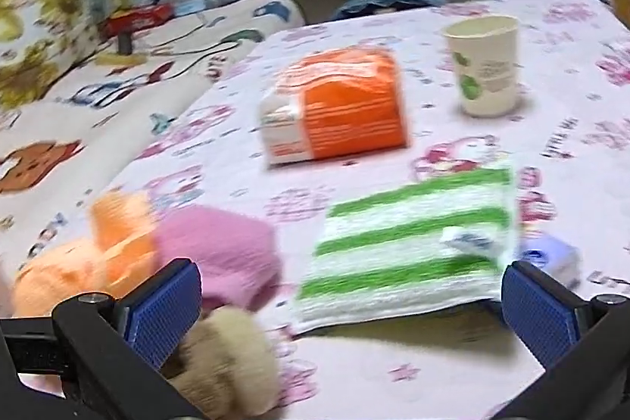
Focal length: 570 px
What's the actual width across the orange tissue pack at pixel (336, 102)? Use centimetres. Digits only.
11.4
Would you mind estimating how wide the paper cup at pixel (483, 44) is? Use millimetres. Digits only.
53
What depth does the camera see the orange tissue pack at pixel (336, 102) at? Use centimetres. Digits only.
44.1
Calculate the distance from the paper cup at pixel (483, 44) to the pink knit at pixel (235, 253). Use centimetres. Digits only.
26.1
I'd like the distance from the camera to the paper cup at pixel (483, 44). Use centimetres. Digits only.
44.5
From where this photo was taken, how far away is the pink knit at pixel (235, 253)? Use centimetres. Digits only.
30.4
